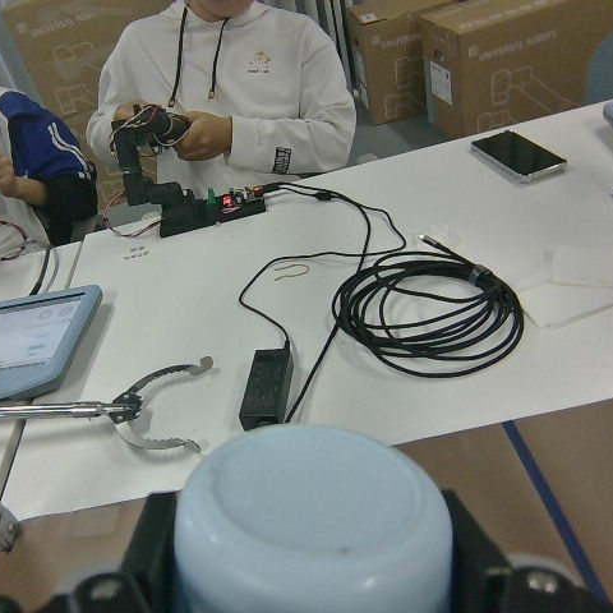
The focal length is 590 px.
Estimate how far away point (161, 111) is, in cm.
111.6
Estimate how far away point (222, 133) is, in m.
1.209
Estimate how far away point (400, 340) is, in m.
0.709
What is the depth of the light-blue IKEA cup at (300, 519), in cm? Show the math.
Real size ≈ 5.5 cm
Opposite edges: (176, 519), (448, 519)
Size in the image = 448 − 176 = 272 px
Distance from the camera = focal length × real size ÷ size in the image = 590 × 5.5 ÷ 272 = 11.9 cm
